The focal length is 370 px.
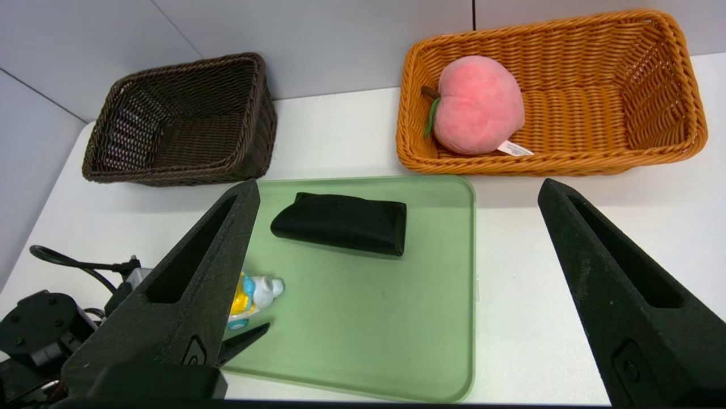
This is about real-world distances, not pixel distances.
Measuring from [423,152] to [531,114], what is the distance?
0.155 m

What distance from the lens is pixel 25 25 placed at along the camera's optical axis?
0.553 m

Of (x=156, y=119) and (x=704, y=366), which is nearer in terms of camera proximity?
(x=704, y=366)

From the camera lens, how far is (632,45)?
0.426 metres

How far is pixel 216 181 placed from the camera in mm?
583

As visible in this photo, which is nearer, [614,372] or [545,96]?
[614,372]

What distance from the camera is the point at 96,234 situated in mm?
635

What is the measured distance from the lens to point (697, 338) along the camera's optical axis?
0.066 m

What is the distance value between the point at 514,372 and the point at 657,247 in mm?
203

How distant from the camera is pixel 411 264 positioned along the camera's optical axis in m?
0.453

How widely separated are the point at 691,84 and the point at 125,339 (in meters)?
0.488

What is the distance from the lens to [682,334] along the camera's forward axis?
0.067 m

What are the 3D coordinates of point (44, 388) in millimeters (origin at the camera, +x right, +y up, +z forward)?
(-270, -152, 307)

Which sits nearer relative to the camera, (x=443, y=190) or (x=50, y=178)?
(x=443, y=190)

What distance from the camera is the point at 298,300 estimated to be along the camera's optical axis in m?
0.477

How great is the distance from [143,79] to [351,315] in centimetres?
51.6

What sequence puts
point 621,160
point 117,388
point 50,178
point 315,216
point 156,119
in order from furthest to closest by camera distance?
1. point 50,178
2. point 156,119
3. point 315,216
4. point 621,160
5. point 117,388

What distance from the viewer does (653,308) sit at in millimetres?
72

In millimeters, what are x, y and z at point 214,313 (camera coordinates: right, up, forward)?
(-35, -25, 85)

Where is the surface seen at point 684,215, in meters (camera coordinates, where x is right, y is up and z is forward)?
(0.344, -0.010, 0.393)

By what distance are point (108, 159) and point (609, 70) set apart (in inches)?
28.90

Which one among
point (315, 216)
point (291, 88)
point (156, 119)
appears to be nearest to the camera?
point (315, 216)

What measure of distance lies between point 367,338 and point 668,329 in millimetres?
391
